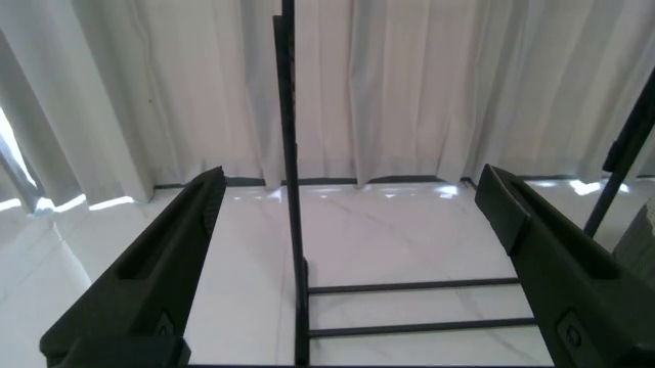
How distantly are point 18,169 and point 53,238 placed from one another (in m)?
0.34

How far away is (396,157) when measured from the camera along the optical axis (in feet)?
4.88

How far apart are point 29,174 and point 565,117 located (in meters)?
2.20

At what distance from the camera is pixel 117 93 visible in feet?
3.94

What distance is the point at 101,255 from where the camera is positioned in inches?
43.99

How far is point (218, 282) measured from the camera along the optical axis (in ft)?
3.36

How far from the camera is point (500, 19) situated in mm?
1171

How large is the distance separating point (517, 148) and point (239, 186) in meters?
1.25

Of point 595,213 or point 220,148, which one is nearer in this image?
point 595,213

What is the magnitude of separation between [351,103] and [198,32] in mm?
623

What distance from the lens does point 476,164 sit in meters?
1.45

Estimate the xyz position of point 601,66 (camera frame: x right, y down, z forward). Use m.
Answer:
(1.073, -0.467, 1.267)

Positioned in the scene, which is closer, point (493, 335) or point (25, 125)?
point (493, 335)

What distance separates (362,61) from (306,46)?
0.731 feet

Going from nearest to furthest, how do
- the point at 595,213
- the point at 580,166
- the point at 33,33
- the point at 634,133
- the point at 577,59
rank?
the point at 634,133
the point at 595,213
the point at 33,33
the point at 577,59
the point at 580,166

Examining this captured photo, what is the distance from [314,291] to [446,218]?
632mm

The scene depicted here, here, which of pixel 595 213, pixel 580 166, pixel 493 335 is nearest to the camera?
pixel 595 213

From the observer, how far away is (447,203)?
1.38 metres

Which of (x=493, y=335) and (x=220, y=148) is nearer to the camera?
(x=493, y=335)

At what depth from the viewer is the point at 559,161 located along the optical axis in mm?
1499

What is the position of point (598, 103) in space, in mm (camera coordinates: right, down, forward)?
(1120, -341, 1338)

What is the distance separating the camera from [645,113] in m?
0.64

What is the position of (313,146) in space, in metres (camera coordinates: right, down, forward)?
(-0.052, -0.173, 1.448)
